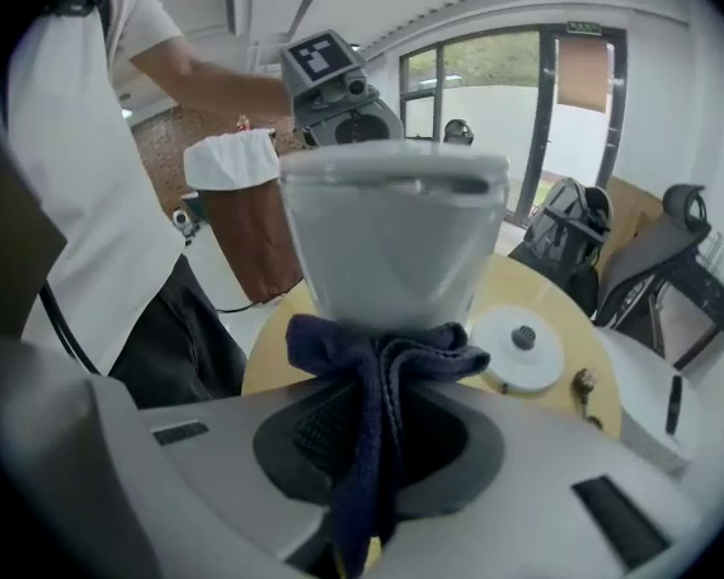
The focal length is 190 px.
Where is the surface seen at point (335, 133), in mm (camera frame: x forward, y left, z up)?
(168, 32, 167)

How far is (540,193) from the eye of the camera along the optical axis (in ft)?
4.942

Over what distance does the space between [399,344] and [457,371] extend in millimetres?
38

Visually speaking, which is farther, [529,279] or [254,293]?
[254,293]

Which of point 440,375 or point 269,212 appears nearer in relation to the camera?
point 440,375

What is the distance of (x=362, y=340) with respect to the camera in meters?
0.101

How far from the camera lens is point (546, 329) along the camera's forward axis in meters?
0.214

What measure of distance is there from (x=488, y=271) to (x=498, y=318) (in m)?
0.145

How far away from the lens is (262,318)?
1209mm

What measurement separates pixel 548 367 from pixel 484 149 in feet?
9.528

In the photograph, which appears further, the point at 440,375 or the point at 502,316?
the point at 502,316

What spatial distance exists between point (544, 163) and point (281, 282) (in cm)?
285.7

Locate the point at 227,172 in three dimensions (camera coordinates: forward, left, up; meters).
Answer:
(0.654, 0.595, 0.490)

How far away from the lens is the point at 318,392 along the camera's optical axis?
76 millimetres

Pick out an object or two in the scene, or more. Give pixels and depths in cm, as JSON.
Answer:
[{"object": "dark blue cloth", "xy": [375, 385], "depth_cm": 9.1}]

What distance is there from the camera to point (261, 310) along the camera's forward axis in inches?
49.63

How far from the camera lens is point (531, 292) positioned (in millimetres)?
287

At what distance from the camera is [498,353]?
0.681 ft
